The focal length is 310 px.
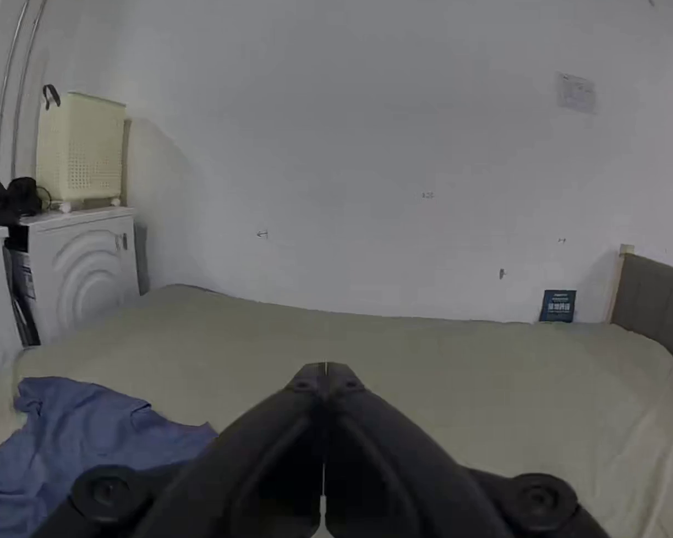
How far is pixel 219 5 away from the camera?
102.1 centimetres

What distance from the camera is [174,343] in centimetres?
80.8

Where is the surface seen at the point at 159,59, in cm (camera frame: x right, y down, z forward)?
(-86.8, -99.8, 111.9)

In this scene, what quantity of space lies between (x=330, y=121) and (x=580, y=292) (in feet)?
4.265

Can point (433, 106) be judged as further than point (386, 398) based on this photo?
Yes

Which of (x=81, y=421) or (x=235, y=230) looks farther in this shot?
(x=235, y=230)

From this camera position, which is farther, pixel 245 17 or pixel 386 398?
pixel 245 17

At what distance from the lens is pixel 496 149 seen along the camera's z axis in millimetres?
1038

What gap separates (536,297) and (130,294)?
1.766 m

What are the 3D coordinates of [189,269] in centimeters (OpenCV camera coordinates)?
(-68.0, 1.2, 134.2)

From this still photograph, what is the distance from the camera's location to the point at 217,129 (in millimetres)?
1168

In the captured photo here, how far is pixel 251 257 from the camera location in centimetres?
127.9

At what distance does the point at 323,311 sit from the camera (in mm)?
1221

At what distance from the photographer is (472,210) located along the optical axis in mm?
1109

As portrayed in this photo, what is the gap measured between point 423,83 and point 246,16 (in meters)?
0.834

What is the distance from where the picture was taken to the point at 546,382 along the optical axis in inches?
27.25

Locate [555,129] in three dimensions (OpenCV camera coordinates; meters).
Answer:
(0.896, -0.538, 0.974)

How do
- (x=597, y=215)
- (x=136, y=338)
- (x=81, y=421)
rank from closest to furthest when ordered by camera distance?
(x=81, y=421)
(x=136, y=338)
(x=597, y=215)

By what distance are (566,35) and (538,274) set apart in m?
1.071

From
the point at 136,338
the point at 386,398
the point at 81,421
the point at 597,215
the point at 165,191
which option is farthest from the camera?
the point at 165,191

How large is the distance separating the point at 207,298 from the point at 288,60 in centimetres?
103.0

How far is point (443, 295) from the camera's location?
1.198 meters

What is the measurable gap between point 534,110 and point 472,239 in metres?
0.596
